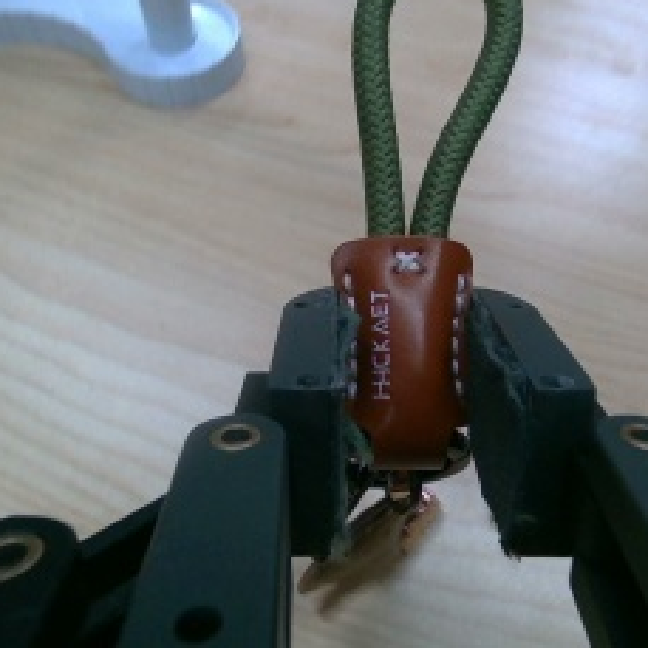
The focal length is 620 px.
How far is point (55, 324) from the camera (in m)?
0.21
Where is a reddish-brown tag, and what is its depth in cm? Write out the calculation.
Location: (400, 273)
Edge pixels: (401, 236), (401, 468)
Apparent size = 468 - 236 = 232 px
True size ≈ 3.6 cm
Distance = focal length × true size / apparent size = 620 × 3.6 / 232 = 9.6 cm
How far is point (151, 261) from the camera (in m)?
0.22
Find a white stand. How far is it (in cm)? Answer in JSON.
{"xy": [159, 32], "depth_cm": 25.4}
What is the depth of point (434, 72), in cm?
28.2
